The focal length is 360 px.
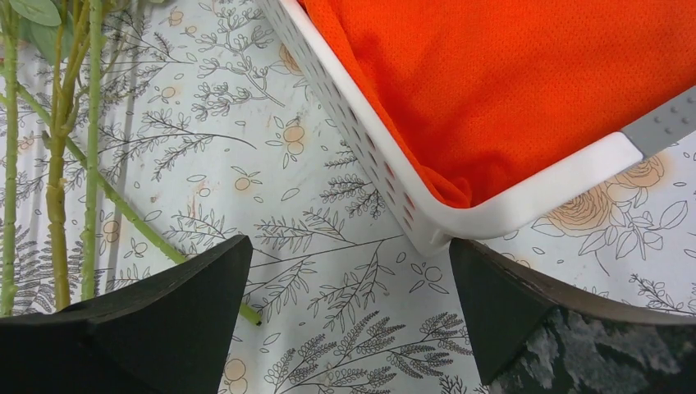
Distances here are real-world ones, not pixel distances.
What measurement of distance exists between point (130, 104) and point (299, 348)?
190 millimetres

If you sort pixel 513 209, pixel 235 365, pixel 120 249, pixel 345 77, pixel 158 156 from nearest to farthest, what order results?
1. pixel 513 209
2. pixel 345 77
3. pixel 235 365
4. pixel 120 249
5. pixel 158 156

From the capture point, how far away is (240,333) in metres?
0.175

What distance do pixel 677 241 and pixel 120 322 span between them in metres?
0.231

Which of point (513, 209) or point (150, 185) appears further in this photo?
point (150, 185)

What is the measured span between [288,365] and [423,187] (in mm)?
115

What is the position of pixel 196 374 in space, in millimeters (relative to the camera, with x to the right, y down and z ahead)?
(-44, 50, 100)

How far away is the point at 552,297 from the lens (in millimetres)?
83

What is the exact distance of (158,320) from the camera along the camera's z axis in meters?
0.081

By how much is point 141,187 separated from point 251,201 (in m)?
0.069

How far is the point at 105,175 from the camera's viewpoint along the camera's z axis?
0.698ft

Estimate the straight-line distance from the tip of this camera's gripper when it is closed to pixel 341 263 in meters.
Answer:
0.036

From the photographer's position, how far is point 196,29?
0.252 m

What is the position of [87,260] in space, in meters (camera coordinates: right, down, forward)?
(-0.141, 0.032, 0.187)

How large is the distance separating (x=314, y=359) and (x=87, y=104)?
0.729 feet

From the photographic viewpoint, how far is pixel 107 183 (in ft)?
0.682

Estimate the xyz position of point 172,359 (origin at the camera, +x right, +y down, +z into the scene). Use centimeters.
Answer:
(-4.4, 3.9, 8.7)

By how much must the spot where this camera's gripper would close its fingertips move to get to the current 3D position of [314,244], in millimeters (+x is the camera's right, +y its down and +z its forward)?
(-19, 4, 38)

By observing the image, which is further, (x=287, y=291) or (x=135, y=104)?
(x=135, y=104)

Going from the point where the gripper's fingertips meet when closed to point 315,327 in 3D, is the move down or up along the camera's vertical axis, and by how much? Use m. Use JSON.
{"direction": "down", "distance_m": 0.043}

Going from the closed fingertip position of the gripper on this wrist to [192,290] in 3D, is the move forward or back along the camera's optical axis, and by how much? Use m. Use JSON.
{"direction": "back", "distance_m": 0.052}

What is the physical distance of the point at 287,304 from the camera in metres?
0.177

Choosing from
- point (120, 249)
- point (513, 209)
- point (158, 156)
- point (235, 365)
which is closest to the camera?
point (513, 209)

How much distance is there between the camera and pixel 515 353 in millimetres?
92

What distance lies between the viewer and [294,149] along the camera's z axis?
0.209 meters

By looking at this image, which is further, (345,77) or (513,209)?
(345,77)

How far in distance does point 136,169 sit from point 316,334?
0.480 feet
